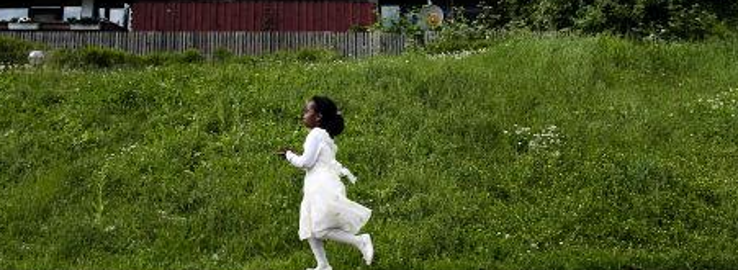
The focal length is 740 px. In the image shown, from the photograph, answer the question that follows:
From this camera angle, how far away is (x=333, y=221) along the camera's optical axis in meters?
5.70

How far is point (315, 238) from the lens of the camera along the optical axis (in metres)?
5.79

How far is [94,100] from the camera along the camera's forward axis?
1077 cm

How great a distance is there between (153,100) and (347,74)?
304cm

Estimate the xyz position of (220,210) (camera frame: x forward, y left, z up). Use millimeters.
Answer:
(7632, 1556, -786)

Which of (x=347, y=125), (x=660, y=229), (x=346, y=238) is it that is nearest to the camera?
(x=346, y=238)

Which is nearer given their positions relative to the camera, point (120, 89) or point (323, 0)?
point (120, 89)

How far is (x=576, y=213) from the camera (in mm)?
7359

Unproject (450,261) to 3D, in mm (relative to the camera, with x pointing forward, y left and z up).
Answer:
(6413, -708, -1093)

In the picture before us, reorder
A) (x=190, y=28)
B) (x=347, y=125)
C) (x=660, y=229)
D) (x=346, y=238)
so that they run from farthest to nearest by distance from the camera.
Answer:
(x=190, y=28) → (x=347, y=125) → (x=660, y=229) → (x=346, y=238)

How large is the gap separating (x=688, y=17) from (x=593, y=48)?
13.8 ft

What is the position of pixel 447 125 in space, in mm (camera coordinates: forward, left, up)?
(9720, -1028, 129)

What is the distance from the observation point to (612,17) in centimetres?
1567

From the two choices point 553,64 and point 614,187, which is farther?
point 553,64

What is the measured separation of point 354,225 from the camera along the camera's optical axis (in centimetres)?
579

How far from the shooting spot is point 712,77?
11.7m

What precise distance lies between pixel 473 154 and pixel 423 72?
2.88m

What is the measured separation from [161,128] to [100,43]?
6912mm

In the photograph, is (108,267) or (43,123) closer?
(108,267)

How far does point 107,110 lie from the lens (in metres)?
10.5

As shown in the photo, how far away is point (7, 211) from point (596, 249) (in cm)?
590

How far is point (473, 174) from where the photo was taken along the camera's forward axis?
8371 mm

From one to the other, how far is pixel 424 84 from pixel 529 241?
183 inches
